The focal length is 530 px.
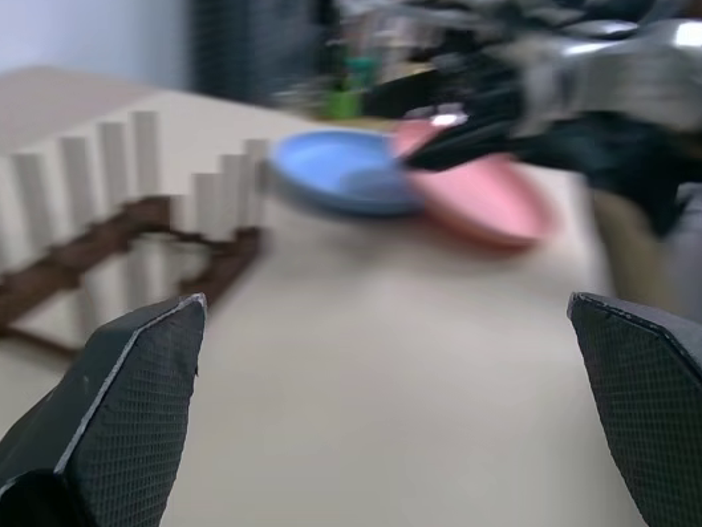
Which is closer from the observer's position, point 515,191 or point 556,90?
point 556,90

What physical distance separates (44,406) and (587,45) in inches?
16.24

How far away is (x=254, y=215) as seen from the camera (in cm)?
48.1

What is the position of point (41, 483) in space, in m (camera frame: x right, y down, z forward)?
(-0.033, 0.024, 0.055)

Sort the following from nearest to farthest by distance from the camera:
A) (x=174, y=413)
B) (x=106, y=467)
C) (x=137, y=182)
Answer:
(x=106, y=467), (x=174, y=413), (x=137, y=182)

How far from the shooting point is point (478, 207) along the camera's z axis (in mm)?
576

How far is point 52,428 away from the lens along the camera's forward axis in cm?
5.9

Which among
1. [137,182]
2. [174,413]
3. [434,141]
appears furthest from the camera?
[137,182]

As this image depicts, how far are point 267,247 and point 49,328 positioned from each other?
0.177 meters

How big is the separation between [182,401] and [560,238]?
520 millimetres

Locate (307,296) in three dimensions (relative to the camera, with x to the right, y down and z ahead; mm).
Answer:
(-33, 25, 391)

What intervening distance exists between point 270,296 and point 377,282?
89 millimetres

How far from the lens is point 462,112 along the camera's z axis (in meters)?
0.385

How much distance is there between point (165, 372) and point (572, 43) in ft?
1.279

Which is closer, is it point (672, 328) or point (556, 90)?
point (672, 328)

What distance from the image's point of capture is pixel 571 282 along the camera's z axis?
1.548ft

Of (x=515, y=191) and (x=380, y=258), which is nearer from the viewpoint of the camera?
(x=380, y=258)

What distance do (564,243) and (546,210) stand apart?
0.049 m

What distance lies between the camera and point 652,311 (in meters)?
0.085

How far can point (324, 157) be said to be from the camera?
624mm

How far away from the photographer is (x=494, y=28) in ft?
1.254

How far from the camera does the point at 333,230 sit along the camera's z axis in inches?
18.97

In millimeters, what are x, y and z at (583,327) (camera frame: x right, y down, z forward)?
(42, 12, 96)
